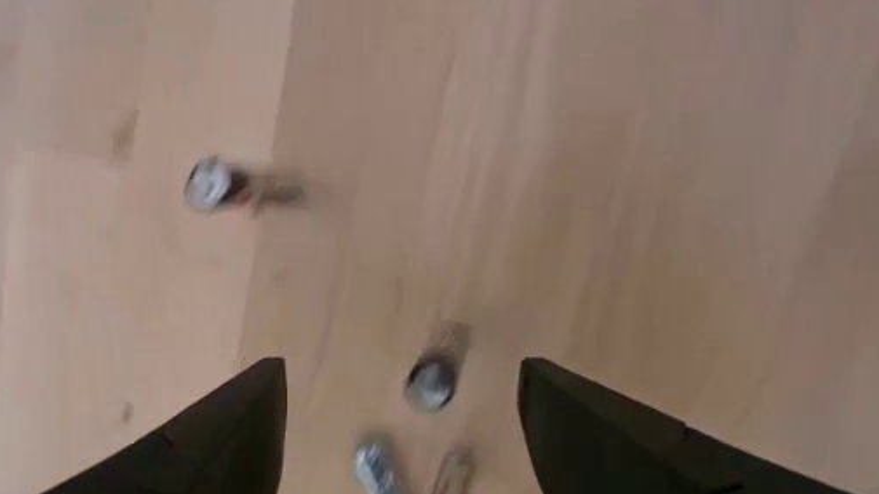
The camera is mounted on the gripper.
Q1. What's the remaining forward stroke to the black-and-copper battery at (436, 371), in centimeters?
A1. 4.3 centimeters.

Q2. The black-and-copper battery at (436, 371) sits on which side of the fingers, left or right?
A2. Right.

